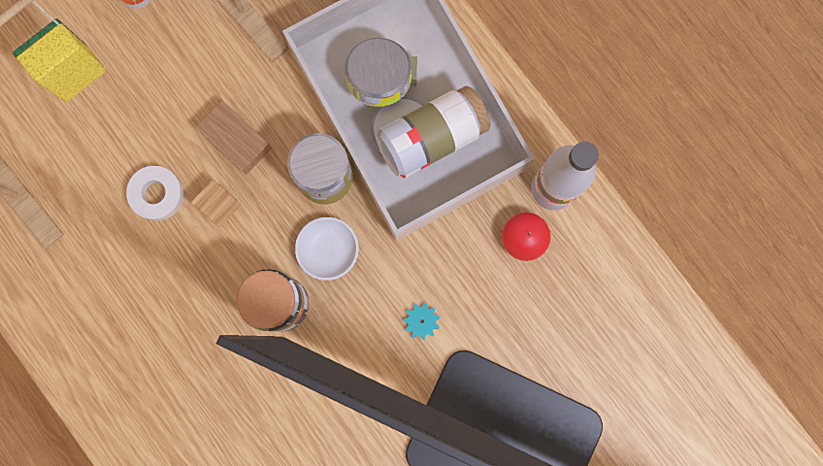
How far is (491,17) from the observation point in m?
2.141

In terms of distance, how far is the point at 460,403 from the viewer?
1.237 meters

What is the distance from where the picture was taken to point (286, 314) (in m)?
1.115

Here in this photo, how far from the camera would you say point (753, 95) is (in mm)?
2122

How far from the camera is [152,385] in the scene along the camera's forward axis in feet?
4.096

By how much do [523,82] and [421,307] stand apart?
13.12 inches

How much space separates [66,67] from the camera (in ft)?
3.304

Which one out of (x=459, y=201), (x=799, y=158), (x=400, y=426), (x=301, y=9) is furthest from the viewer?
(x=799, y=158)

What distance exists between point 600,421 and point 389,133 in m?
0.458

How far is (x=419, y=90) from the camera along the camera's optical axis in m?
1.289

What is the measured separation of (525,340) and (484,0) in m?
1.109

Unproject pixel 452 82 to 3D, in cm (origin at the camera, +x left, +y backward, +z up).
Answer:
(-5.6, -129.1, 20.3)

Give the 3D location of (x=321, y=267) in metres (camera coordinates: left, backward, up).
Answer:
(0.118, -1.260, -0.045)

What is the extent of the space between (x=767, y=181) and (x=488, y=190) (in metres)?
1.068

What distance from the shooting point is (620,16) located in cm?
214.2

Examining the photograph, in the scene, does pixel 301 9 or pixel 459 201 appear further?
pixel 301 9

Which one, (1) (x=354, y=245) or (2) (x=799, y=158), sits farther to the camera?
(2) (x=799, y=158)
